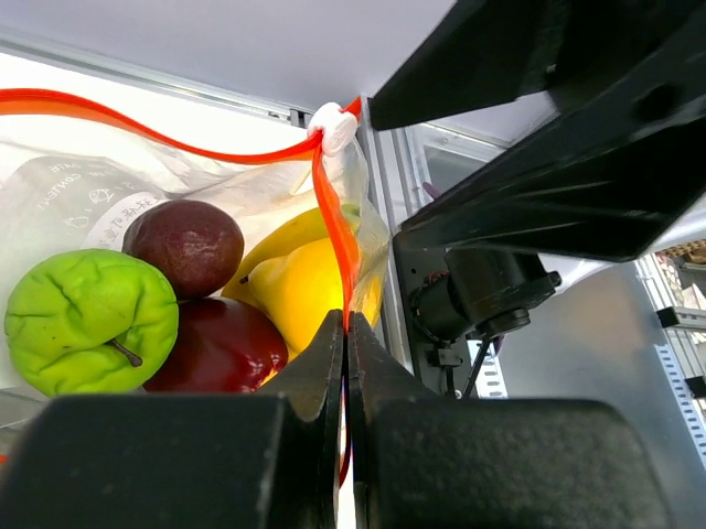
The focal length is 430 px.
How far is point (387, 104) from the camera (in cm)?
17.4
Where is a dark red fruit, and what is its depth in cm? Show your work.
Location: (182, 243)
Edges: (150, 210), (228, 279)
Apparent size = √((228 - 150)² + (279 - 210)²) = 104 px
Physical size ≈ 5.6 cm
Distance = focal length × physical size / apparent size = 430 × 5.6 / 104 = 23.2 cm
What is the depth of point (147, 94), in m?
0.43
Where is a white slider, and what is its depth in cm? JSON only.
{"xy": [329, 123], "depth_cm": 14.0}
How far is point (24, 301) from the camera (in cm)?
17.2
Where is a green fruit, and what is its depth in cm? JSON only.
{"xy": [88, 320], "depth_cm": 17.3}
